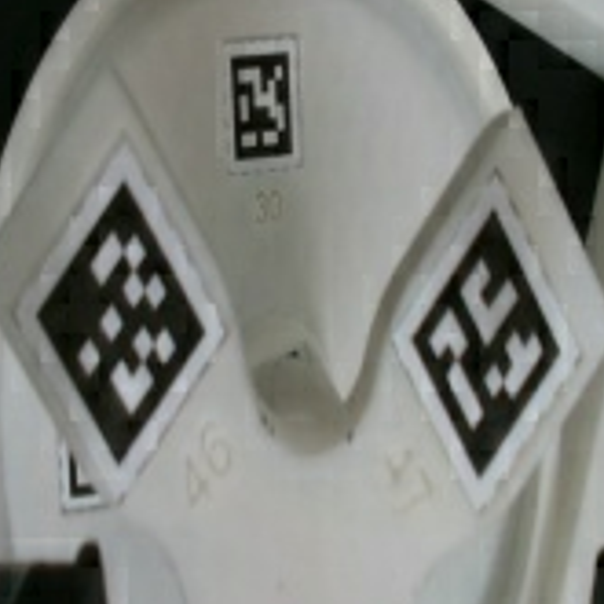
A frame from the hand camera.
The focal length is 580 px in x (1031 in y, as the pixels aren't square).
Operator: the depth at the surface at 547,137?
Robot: 21.3 cm
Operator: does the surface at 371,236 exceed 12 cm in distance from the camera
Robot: Yes
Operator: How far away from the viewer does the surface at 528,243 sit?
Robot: 10.4 cm
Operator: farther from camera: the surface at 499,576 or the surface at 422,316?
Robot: The surface at 499,576
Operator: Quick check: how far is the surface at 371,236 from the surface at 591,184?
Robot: 8.4 cm
